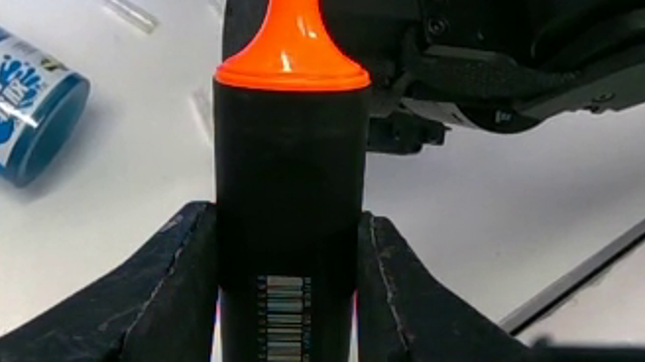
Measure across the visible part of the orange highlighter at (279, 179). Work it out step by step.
Physical span: about 2.6 cm
Edge pixels: (217, 179), (362, 179)
Span in the image = 362 - 217 = 145 px
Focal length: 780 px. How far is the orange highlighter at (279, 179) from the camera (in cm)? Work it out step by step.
Distance from the camera = focal length * physical span / span in the image = 780 * 2.6 / 145 = 14.0 cm
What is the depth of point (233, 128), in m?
0.132
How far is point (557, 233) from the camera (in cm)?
48.7
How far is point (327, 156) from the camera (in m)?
0.132
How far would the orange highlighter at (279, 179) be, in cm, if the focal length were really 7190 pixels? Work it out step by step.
Distance from the camera = focal length * physical span / span in the image = 7190 * 2.6 / 145 = 128.9 cm
